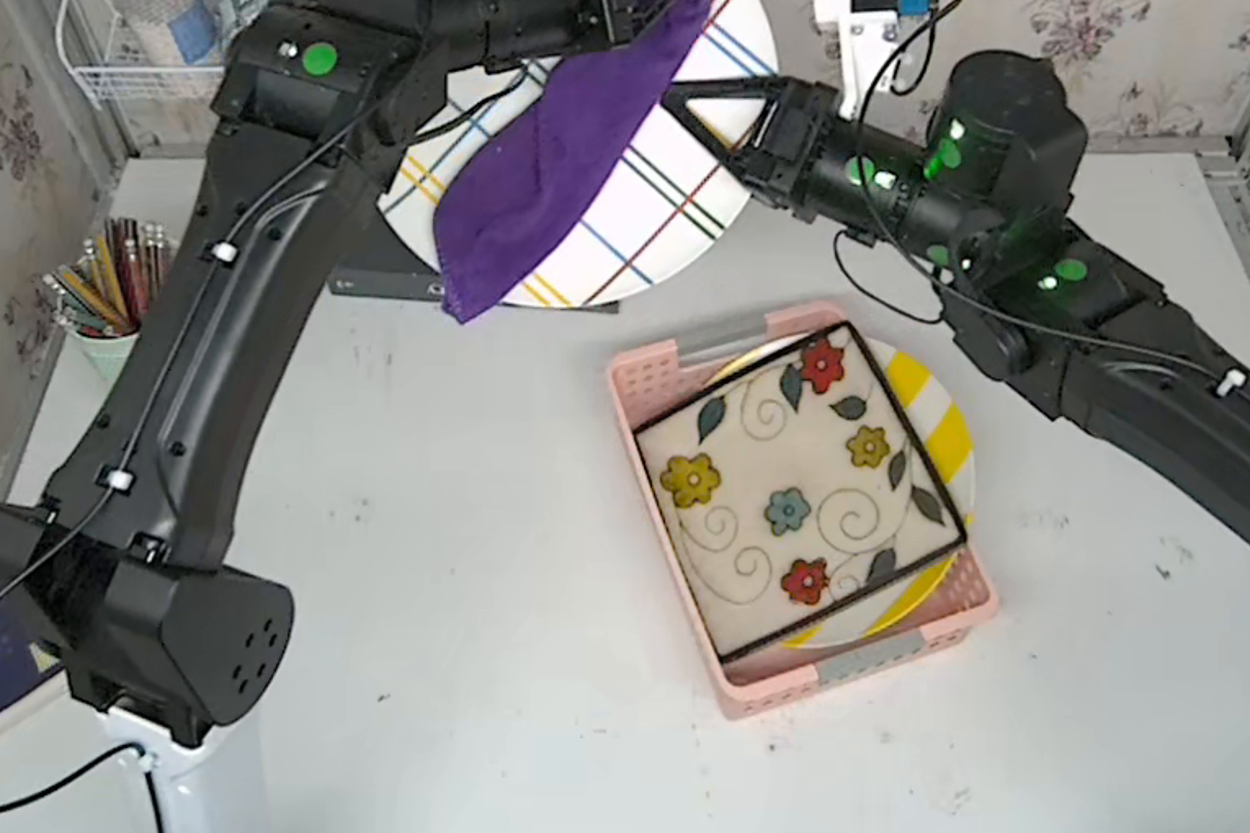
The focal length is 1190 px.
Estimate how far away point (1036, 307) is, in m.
0.574
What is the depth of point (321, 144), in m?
0.494
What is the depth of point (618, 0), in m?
0.600
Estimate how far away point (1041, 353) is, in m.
0.573
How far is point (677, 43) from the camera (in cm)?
68.1
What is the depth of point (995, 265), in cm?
60.4
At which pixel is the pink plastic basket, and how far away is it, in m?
(672, 366), 0.985 m
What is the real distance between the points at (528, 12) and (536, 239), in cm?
13.8
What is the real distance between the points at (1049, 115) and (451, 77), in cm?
28.1
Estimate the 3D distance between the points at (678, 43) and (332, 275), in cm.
25.8
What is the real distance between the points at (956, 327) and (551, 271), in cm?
22.8
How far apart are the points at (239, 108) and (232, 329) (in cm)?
9.6
